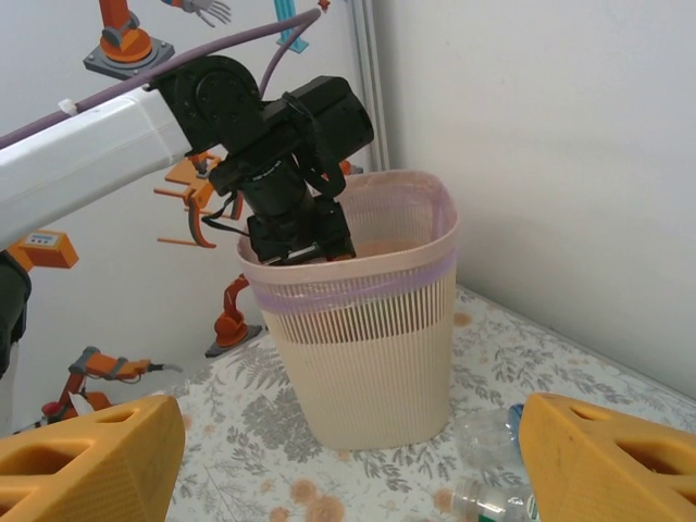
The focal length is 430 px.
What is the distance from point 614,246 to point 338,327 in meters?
0.435

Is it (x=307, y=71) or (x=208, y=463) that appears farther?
(x=307, y=71)

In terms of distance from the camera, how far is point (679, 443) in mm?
69

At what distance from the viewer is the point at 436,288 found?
1.440 ft

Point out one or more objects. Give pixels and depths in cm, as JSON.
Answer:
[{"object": "cut-off bottle", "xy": [492, 501], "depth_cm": 44.0}, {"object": "bin", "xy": [370, 359], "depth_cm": 46.7}]

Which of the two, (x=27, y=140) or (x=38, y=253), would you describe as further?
(x=38, y=253)

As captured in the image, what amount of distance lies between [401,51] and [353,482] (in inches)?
29.39

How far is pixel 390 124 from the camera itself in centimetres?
90.5

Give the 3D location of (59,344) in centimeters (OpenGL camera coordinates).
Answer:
(-47.0, -13.6, -68.7)

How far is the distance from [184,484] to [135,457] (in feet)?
1.908

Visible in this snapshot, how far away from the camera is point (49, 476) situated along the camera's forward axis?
0.061 meters

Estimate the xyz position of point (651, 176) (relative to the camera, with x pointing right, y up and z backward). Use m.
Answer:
(0.383, 0.105, -0.536)

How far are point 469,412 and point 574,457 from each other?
1.855 feet

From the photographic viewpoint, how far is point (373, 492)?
1.687 feet

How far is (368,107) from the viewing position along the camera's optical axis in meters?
0.849

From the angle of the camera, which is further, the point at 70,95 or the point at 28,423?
the point at 28,423

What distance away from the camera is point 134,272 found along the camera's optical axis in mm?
717

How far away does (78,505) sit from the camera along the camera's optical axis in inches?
2.39
